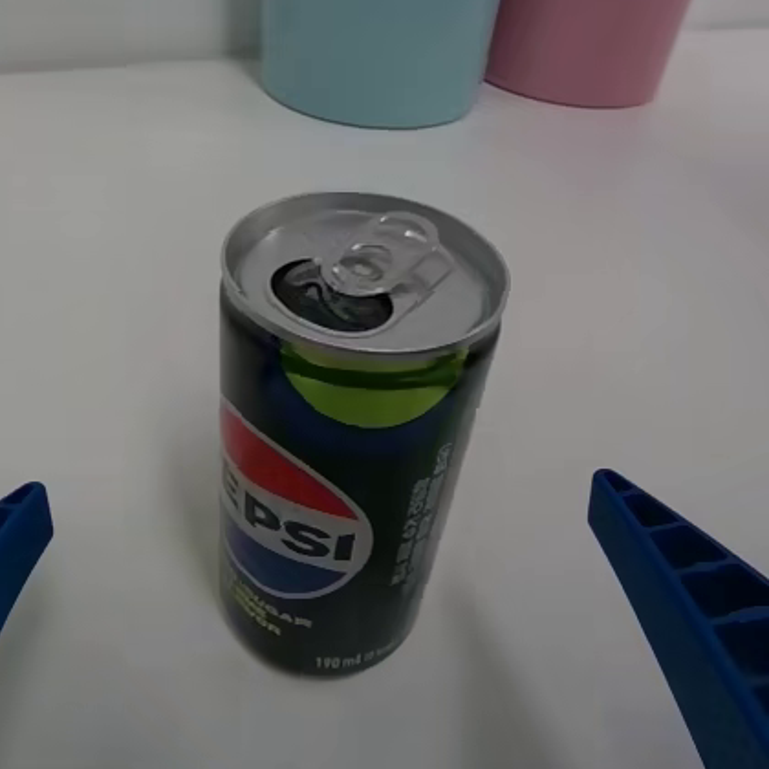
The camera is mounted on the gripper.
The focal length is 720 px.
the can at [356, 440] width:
48 millimetres
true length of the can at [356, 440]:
110 millimetres
